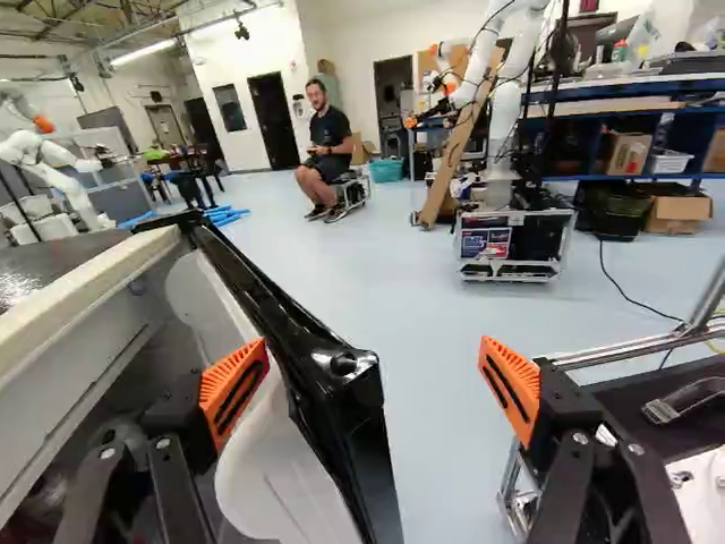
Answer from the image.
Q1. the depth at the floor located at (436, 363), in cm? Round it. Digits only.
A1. 115

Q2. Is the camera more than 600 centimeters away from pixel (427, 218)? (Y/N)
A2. N

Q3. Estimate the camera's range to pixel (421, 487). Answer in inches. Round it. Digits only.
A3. 30

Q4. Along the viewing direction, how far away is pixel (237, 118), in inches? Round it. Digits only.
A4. 273

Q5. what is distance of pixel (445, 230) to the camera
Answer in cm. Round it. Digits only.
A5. 243

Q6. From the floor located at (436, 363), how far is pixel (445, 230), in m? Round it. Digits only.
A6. 1.57

